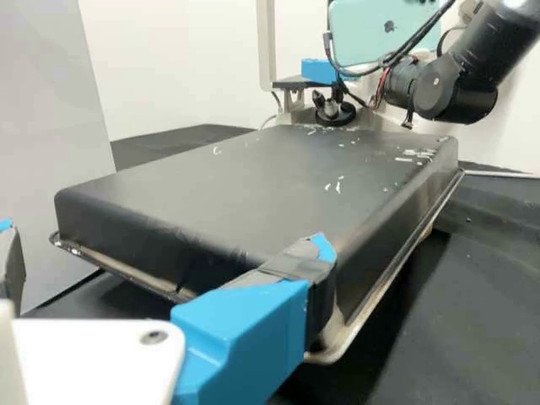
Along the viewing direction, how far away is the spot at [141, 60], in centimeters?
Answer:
Roughly 98.7 cm
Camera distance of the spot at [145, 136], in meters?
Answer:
Roughly 1.029 m
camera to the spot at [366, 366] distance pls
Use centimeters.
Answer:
Roughly 27.0 cm
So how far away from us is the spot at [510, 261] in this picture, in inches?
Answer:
Roughly 15.0 in
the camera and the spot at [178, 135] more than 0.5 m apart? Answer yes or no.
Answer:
Yes
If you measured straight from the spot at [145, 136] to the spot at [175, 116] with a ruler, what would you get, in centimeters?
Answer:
Roughly 10.7 cm
